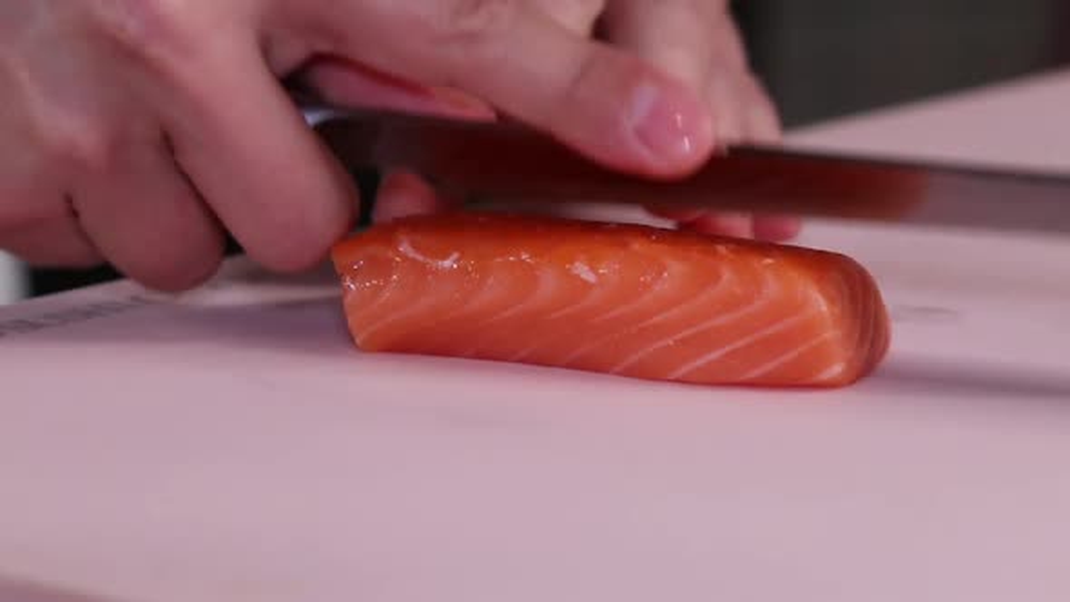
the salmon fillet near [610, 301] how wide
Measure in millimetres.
Approximately 32 mm.
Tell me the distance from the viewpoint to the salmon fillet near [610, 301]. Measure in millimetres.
Approximately 463 mm.
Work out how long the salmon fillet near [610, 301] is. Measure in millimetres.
Approximately 120 mm.
